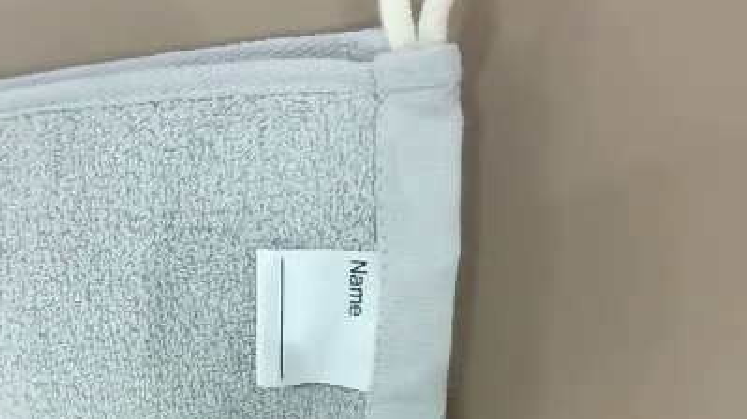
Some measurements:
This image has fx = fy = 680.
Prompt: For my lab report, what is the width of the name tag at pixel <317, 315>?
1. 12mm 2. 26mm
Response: 2. 26mm

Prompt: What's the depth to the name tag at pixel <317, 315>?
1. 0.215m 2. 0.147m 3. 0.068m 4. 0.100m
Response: 2. 0.147m

